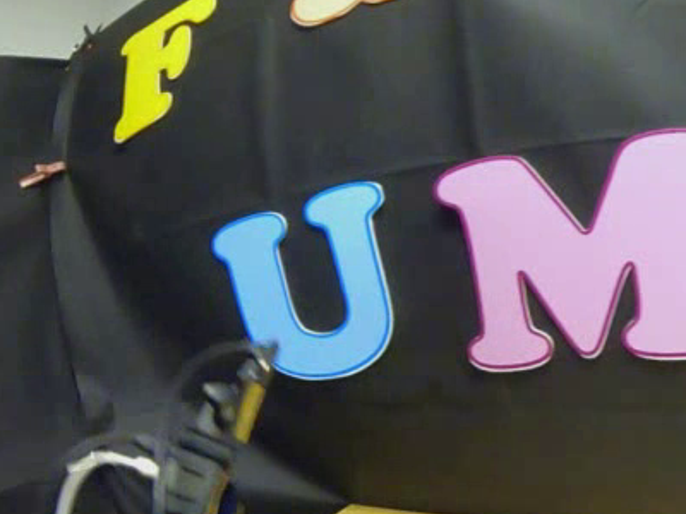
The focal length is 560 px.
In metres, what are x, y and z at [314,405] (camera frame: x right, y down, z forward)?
(-0.054, 0.277, 0.900)

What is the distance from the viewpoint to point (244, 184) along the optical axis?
909 millimetres

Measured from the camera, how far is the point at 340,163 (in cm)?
80.7

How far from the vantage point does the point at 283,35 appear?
0.87 metres

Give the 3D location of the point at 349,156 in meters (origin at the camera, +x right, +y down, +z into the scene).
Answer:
(0.000, -0.167, 0.799)

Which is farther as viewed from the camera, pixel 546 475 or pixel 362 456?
pixel 362 456

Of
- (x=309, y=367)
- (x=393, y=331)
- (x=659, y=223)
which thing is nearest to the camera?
(x=659, y=223)

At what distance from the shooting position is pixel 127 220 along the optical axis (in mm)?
1098

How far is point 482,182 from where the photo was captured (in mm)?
681

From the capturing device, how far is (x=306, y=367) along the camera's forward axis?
873mm

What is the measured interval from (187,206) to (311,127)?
301 mm

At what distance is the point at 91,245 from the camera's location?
43.98 inches

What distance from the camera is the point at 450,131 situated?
2.325ft

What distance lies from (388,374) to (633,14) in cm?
66.5

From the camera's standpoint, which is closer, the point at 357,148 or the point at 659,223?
the point at 659,223

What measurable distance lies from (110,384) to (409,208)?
2.426 feet

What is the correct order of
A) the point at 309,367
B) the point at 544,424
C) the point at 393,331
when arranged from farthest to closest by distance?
the point at 309,367 > the point at 393,331 > the point at 544,424

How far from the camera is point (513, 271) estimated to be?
2.179 ft

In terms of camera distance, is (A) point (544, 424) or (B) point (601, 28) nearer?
(B) point (601, 28)

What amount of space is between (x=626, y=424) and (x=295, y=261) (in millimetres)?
554

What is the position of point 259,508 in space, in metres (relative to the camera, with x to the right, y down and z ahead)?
(-0.207, 0.564, 1.033)

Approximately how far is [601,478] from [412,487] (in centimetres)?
33.7

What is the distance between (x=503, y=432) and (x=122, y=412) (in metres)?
0.78
